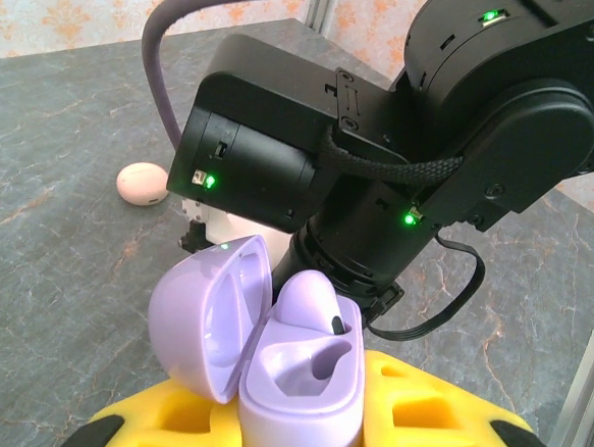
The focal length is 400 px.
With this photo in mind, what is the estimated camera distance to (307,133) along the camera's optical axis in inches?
5.95

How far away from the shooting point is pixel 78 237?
1.155 ft

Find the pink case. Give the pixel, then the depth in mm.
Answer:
(142, 184), 385 mm

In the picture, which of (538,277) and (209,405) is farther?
(538,277)

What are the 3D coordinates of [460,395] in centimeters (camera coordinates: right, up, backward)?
(2.8, -3.0, -6.8)

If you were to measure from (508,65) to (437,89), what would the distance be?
0.023 meters

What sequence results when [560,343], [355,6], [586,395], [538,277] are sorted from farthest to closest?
1. [355,6]
2. [538,277]
3. [560,343]
4. [586,395]

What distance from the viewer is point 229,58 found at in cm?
14.5

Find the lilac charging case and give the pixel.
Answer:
(303,393)

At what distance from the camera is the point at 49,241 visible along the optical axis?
0.342m

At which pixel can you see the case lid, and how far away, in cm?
(198,311), 5.9 cm

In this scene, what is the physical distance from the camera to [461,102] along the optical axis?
0.125 m

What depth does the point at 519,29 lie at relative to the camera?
11.7 cm

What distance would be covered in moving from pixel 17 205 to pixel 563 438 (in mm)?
518

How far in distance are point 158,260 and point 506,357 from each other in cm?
33.6

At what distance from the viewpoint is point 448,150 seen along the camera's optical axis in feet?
0.440

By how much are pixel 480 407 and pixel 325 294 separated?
34 mm

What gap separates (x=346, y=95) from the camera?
162 mm

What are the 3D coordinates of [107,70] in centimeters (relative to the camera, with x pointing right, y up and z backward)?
(-25.3, 20.3, -53.3)

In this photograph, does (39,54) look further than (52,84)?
Yes
